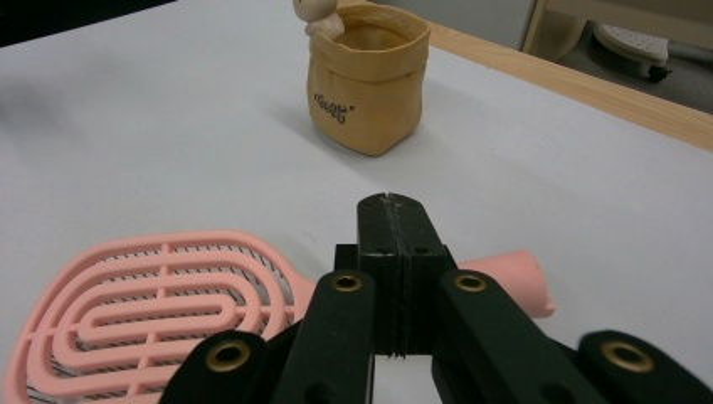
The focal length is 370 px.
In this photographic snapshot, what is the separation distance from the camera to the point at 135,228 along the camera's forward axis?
0.218 meters

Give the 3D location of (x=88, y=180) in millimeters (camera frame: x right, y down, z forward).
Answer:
(-183, -14, 248)

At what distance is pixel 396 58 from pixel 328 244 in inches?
4.43

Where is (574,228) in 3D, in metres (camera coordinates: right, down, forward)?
(0.127, 0.015, 0.211)

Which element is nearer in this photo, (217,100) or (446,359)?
(446,359)

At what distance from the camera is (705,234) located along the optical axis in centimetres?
20.4

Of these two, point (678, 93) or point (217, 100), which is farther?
point (678, 93)

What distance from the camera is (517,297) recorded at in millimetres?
150

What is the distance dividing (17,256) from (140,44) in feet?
0.936

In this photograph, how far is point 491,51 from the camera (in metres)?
0.411

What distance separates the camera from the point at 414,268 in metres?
0.076

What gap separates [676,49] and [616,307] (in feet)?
6.273

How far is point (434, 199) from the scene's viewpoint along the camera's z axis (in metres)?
0.229

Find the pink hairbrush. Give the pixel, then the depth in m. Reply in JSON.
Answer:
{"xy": [158, 310], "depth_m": 0.144}

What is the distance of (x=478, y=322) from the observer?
0.193ft

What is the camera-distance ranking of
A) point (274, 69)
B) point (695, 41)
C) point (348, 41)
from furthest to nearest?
point (695, 41) > point (274, 69) > point (348, 41)

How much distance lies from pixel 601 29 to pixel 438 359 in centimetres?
198.5

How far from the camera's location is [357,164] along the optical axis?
0.254 meters
